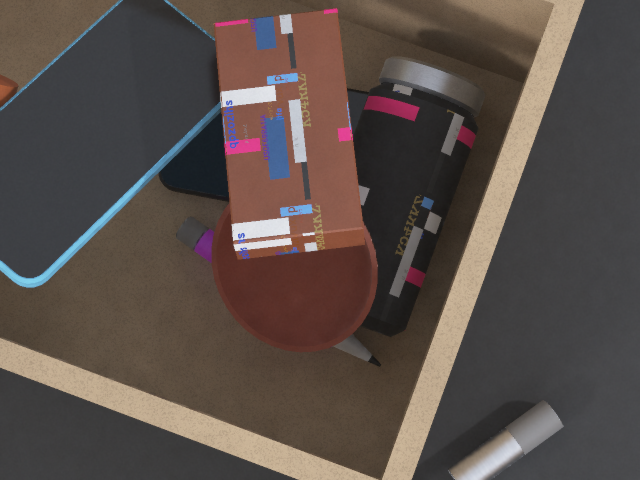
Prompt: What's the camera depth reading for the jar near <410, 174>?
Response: 88.9 cm

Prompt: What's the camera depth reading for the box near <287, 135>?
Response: 81.1 cm

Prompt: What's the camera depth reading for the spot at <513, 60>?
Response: 92.4 cm

